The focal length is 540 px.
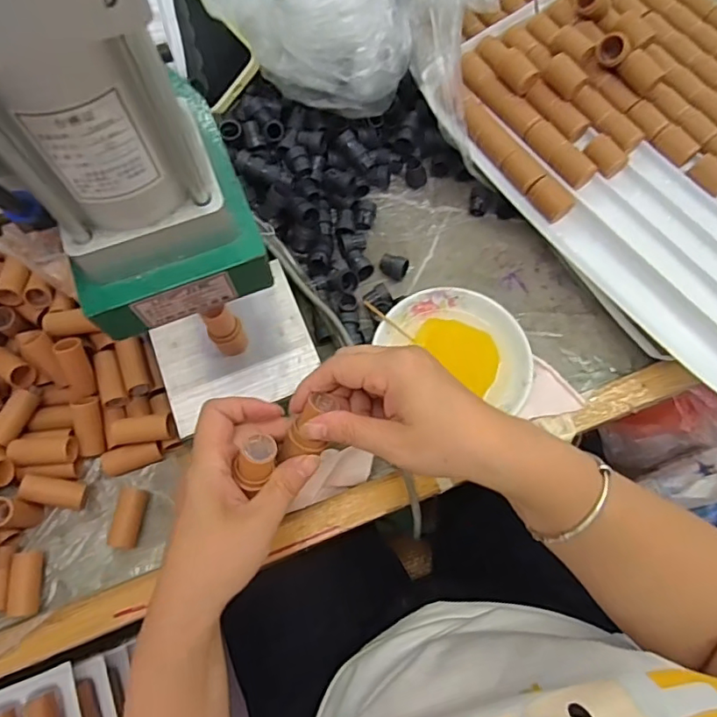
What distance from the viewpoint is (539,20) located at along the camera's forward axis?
523mm

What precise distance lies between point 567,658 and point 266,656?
0.305m

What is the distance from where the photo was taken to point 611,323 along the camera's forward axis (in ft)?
1.606

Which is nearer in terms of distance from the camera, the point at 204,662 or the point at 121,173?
the point at 121,173

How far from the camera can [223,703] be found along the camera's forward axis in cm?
32.7

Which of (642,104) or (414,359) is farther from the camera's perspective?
(642,104)

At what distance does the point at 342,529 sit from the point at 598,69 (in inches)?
18.57

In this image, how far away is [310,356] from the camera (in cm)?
43.4

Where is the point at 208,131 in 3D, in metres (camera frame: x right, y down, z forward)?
(-0.082, -0.124, 0.294)

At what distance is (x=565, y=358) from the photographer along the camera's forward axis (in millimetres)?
489

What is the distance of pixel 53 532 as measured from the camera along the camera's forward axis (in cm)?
43.8

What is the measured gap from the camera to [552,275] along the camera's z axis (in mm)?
518

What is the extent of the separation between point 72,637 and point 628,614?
0.379 m

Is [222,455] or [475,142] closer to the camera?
[222,455]

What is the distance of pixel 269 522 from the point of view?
12.64 inches

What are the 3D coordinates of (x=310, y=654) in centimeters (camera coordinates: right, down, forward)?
(-4.3, 26.9, 49.3)

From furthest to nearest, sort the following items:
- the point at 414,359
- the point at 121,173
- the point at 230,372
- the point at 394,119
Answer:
the point at 394,119 > the point at 230,372 > the point at 414,359 > the point at 121,173

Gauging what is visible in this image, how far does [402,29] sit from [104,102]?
0.356 metres

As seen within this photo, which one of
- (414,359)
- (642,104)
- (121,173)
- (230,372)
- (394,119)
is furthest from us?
(394,119)

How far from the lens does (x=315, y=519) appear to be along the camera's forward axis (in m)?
0.423

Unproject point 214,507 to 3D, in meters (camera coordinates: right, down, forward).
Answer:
(-0.083, 0.085, 0.310)

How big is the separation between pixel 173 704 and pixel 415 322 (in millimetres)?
330

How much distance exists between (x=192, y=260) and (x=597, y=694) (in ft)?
0.901
